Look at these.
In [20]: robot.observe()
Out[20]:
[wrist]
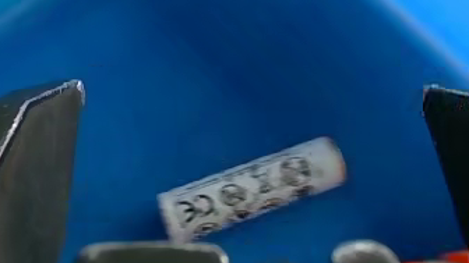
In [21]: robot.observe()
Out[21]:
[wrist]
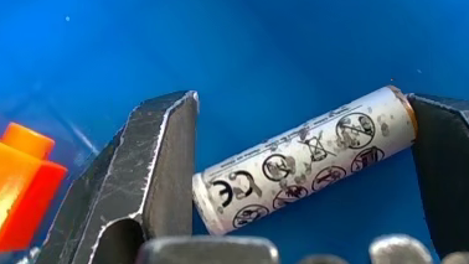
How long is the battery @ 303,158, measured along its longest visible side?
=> 50 millimetres.
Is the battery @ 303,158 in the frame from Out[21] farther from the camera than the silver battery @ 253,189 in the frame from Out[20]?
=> No.
